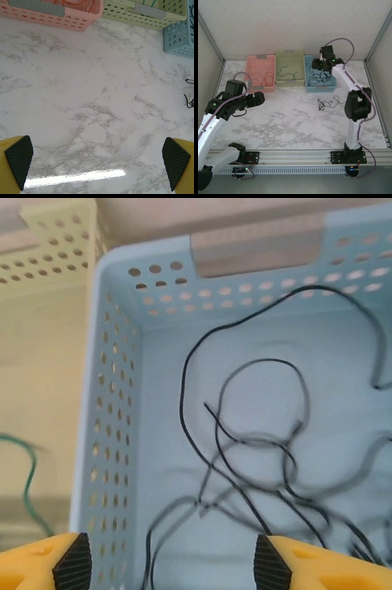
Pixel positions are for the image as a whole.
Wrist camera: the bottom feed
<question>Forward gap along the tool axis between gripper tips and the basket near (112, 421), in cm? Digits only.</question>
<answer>14.7</answer>
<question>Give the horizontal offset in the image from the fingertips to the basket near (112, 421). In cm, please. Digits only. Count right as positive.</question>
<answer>-4.1</answer>
